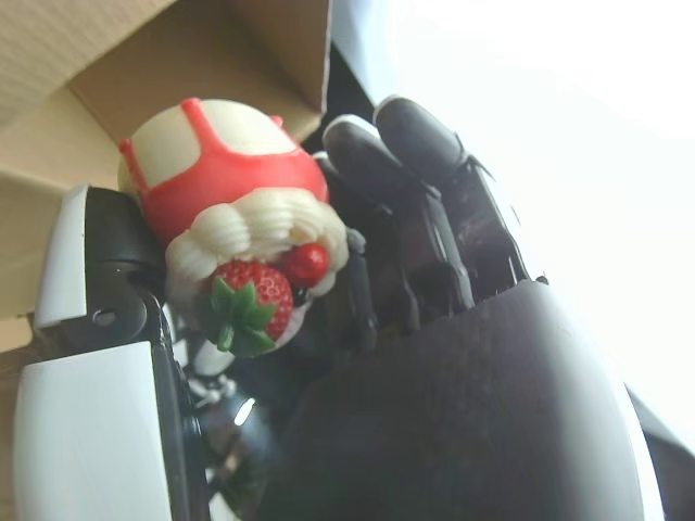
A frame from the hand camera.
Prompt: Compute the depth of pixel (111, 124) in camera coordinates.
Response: 272 millimetres.

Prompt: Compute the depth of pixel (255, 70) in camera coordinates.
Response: 311 millimetres.

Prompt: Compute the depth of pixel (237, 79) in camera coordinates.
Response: 306 millimetres.

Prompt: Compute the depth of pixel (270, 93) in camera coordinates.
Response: 312 millimetres.

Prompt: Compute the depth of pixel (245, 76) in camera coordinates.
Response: 308 millimetres.

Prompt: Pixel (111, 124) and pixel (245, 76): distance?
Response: 113 millimetres.

